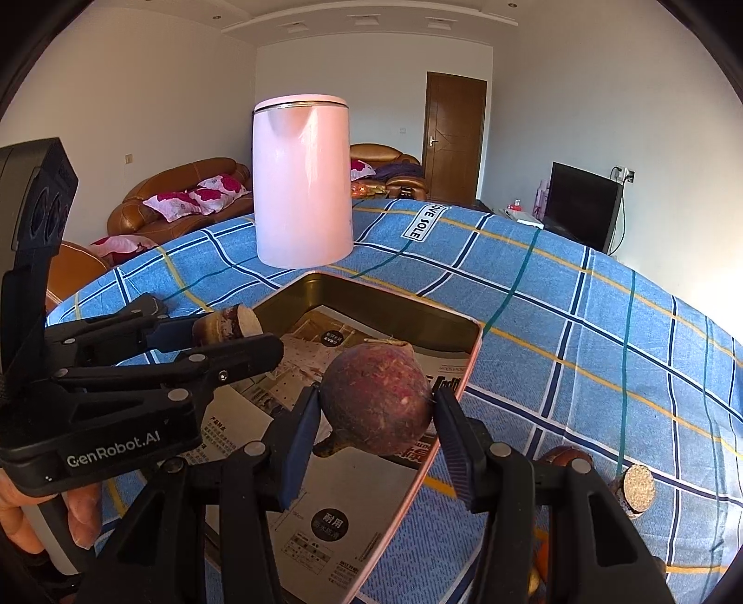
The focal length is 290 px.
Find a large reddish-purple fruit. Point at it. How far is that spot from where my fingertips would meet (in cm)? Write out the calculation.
Where the fingertips would meet: at (377, 398), depth ≈ 12.9 cm
Large reddish-purple fruit: at (375, 390), depth ≈ 10.2 cm
Forward = object depth - fingertip depth = 10.2 - 12.9 = -2.7 cm
Right of the fingertips ≈ -0.1 cm
Down from the fingertips ≈ -1.1 cm
Distance = √(forward² + right² + down²) = √((-2.7)² + (-0.1)² + (-1.1)²) = 2.9 cm
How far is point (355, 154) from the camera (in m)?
3.236
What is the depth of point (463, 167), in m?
3.696
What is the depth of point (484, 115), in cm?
316.9
